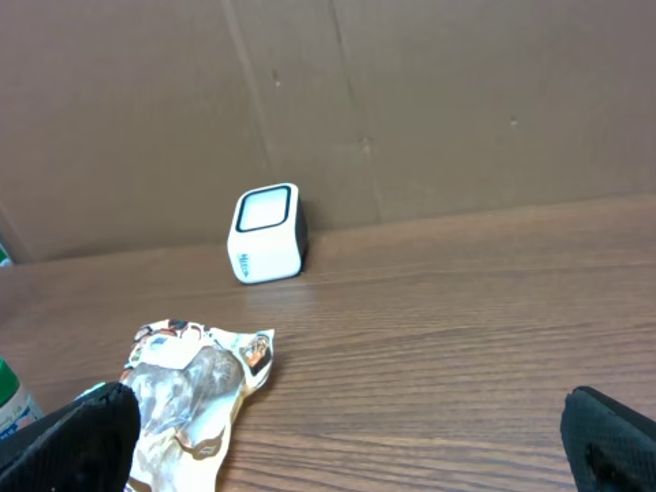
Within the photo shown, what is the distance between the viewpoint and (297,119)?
622mm

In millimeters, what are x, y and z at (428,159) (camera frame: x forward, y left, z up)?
(594, -136, 118)

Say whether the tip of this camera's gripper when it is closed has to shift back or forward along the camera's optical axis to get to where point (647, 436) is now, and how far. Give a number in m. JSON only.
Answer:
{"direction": "back", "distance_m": 0.028}

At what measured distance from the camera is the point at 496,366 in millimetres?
342

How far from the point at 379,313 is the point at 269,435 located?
6.43 inches

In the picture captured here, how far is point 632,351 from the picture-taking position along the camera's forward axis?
0.318 metres

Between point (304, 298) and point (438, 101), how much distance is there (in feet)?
0.982

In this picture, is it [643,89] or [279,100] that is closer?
[643,89]

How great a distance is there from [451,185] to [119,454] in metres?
0.565

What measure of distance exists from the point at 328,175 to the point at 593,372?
434 millimetres

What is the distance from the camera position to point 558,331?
35.8 centimetres

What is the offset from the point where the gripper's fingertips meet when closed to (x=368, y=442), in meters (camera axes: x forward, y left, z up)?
(0.216, -0.024, -0.104)

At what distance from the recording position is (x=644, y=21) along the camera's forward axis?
0.454 meters

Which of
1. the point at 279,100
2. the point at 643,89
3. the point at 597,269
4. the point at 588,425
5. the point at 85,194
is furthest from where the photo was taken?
the point at 85,194

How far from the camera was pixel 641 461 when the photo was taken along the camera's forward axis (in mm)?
67

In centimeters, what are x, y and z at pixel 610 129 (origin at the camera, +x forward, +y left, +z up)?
(51.1, -33.9, 14.1)

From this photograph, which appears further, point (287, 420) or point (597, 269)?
point (597, 269)

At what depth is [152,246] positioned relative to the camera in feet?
2.703

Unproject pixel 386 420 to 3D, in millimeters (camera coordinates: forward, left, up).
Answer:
(324, -43, -128)

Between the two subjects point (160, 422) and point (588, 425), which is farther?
point (160, 422)

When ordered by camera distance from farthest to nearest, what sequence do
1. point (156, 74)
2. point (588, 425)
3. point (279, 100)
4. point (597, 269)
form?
point (156, 74) > point (279, 100) > point (597, 269) > point (588, 425)

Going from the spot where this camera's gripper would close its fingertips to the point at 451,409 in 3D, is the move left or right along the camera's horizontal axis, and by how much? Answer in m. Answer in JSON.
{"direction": "right", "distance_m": 0.085}

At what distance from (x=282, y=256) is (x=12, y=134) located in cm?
59.2

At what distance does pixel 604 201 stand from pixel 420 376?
36.7 cm

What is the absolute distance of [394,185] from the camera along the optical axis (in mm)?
624

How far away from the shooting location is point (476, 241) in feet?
1.744

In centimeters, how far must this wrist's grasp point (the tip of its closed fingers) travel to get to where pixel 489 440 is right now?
23.6
